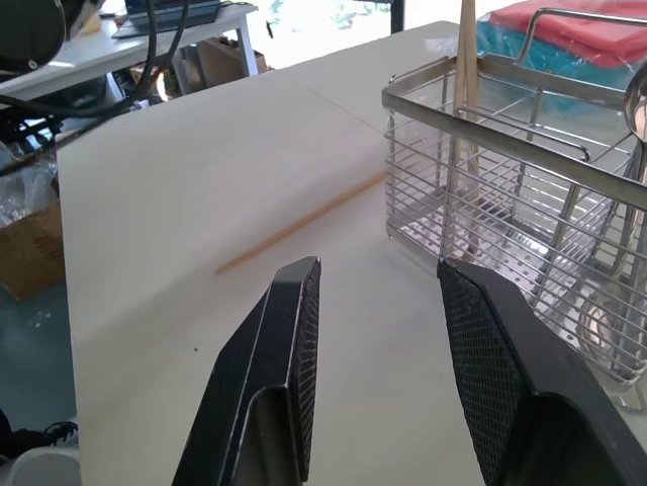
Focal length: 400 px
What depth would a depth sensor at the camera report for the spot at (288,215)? I'd say 0.404 metres.
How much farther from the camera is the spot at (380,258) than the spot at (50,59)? My estimate is 0.117 metres.
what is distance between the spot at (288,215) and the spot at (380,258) It comes to 0.112 metres.
